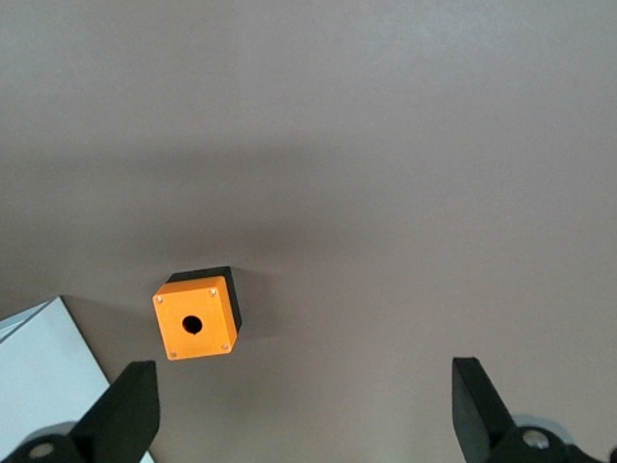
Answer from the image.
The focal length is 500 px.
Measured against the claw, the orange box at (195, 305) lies left.
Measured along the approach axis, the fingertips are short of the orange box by 0.358 metres.
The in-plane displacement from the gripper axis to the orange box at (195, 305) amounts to 0.137 metres to the left and 0.110 metres down.
